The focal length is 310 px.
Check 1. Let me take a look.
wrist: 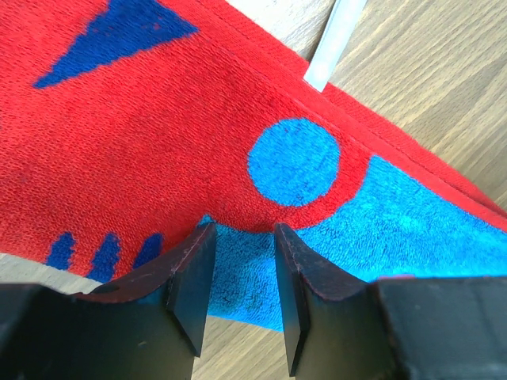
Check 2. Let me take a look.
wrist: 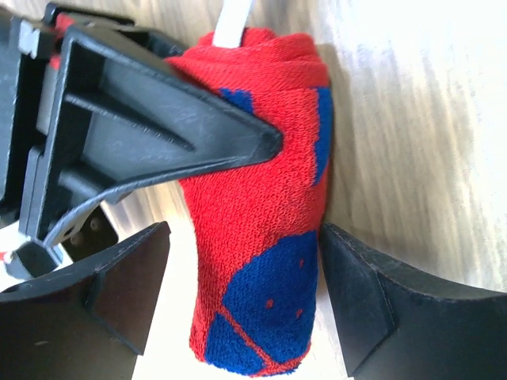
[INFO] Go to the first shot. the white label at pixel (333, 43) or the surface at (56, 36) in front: The surface at (56, 36).
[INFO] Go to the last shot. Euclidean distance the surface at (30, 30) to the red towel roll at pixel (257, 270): 116 mm.
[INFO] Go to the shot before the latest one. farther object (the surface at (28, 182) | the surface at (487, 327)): The surface at (28, 182).
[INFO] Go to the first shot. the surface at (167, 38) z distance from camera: 122 mm.
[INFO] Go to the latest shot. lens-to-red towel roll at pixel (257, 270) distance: 121 mm.
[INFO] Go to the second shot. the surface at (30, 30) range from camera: 103 mm.
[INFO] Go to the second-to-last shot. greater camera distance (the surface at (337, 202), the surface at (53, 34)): The surface at (337, 202).
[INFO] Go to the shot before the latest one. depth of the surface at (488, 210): 194 mm.
